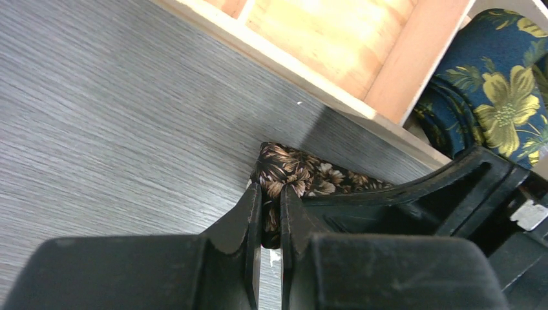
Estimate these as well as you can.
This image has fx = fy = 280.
depth at the blue floral roll located at (497, 97) (centimetres) = 15.9
estimated depth of the point at (322, 28) (centimetres) = 18.4
the fabric located at (294, 175) z-depth (centimetres) = 15.0
the point at (232, 141) z distance from camera (centimetres) = 19.4
